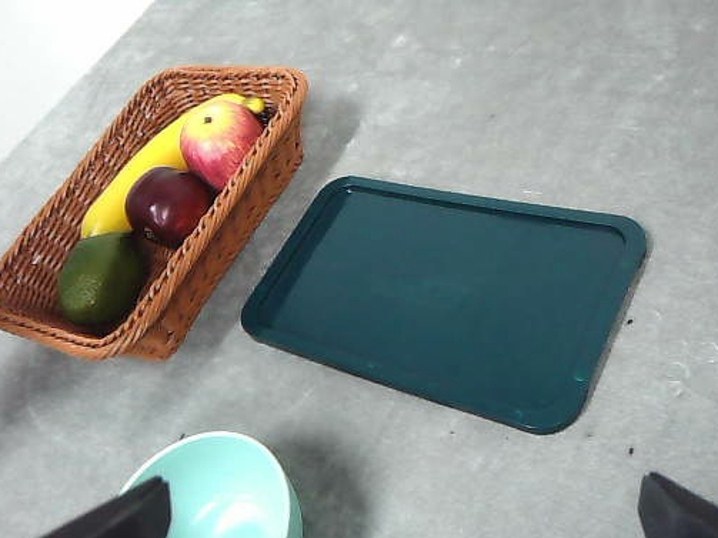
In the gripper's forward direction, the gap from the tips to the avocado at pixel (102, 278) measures 37 centimeters.
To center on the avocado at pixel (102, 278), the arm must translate left.
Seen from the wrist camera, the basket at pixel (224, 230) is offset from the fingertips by 14 centimeters to the left.
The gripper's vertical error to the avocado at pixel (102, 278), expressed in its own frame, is 6 centimeters down.
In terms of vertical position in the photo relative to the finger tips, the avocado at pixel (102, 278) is further up.
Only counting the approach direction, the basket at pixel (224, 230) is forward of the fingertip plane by 40 centimeters.
